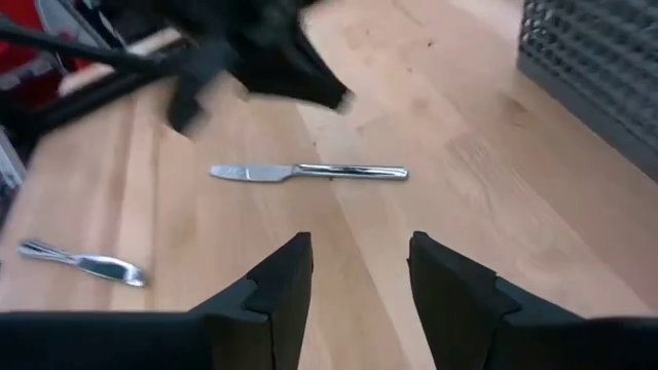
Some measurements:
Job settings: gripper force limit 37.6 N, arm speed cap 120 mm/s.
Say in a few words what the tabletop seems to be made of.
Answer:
Light-coloured wood
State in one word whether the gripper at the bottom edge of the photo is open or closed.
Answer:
Open
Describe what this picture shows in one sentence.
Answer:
A robot gripper is poised over a light wooden surface with metal cutlery lying on it, a grey basket-like object at the upper right and a blurry black mechanical part at the top.
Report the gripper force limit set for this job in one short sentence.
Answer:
The gripper force limit is 37.6 N.
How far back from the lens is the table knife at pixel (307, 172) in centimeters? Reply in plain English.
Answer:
The distance between the lens and the table knife at pixel (307, 172) is 32.5 centimetres.
